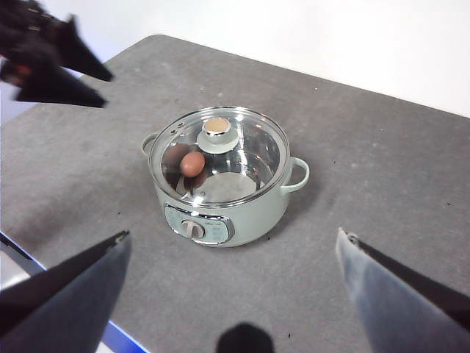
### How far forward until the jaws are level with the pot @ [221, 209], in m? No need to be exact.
0.32 m

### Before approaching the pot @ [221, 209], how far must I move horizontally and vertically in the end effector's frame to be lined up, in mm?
Left by 28 mm, down by 152 mm

